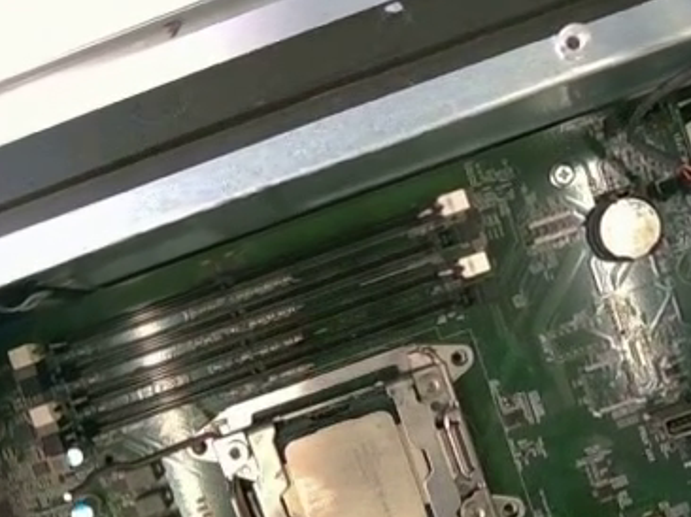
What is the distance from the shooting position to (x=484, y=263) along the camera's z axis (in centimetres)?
24.1

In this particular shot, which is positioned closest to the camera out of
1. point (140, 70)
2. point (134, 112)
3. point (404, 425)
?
point (134, 112)

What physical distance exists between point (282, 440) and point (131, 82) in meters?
0.144

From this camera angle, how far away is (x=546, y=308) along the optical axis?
0.259 metres

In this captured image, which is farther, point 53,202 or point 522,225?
point 522,225

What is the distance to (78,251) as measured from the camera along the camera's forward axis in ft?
0.351

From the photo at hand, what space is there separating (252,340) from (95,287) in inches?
2.29

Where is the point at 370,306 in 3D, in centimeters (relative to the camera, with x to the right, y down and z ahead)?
(0.9, 1.7, 25.6)

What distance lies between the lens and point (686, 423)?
24.5cm

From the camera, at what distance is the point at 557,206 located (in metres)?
0.260

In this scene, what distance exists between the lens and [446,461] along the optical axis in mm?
251

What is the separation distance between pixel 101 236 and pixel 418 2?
56mm

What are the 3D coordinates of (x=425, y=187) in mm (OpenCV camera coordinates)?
(27, -24, 258)

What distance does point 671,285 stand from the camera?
0.260 m

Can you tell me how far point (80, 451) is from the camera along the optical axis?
24.9 centimetres

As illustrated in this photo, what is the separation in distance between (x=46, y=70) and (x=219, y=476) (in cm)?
16.4

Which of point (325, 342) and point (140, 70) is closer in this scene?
point (325, 342)

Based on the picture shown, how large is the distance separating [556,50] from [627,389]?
0.180 metres

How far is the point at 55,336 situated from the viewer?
0.833 feet

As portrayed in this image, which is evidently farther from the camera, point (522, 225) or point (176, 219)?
point (522, 225)

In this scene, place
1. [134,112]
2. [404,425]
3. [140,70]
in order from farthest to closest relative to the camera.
[140,70], [404,425], [134,112]

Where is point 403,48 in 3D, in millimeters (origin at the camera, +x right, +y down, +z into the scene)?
(8, -29, 107)
